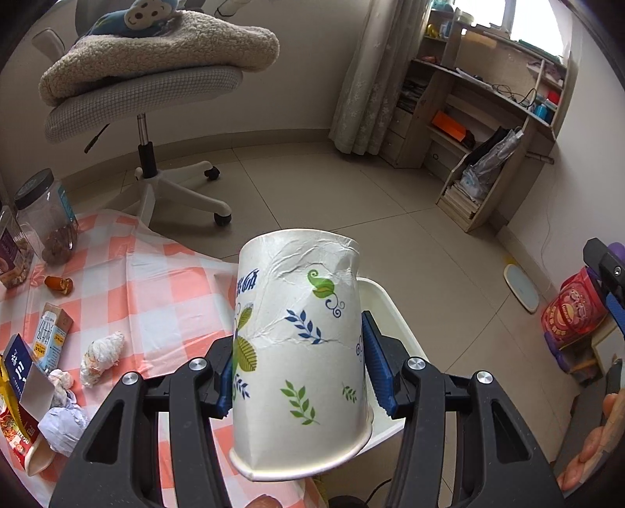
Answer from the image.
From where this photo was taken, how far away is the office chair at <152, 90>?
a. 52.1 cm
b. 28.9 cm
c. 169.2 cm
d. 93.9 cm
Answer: b
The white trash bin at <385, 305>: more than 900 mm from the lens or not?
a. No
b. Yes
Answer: a
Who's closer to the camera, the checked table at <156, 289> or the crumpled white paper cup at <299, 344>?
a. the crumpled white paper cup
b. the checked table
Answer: a
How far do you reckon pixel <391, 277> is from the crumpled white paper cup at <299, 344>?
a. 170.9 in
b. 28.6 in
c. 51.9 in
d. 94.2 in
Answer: b
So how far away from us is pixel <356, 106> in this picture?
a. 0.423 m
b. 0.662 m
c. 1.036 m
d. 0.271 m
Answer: c
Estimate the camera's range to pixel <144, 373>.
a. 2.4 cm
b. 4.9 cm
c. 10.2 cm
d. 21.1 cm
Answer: d
